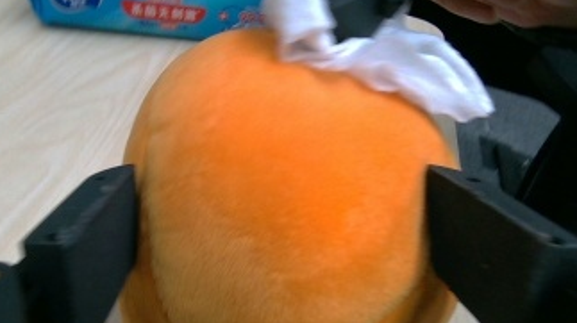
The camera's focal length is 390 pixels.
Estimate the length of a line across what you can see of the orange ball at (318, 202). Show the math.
Actual span ≈ 6.5 cm
Endpoints: (142, 202), (424, 202)
Span in pixels = 424 - 142 = 282 px
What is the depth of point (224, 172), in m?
0.081
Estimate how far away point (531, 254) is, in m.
0.065
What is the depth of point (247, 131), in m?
0.088
